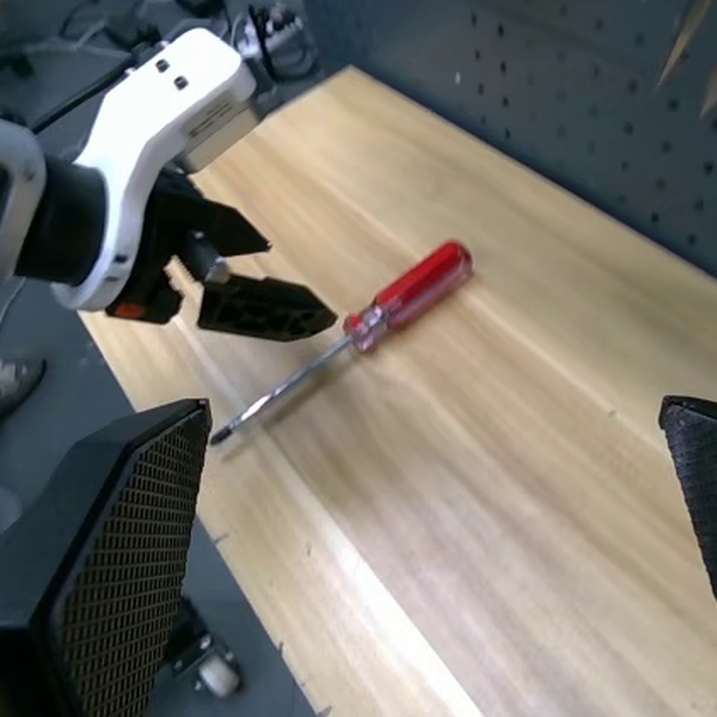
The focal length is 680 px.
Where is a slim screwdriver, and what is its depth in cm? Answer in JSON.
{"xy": [447, 268], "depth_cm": 38.7}
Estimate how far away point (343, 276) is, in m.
0.431
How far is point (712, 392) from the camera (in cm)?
32.2
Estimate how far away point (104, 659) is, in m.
0.066
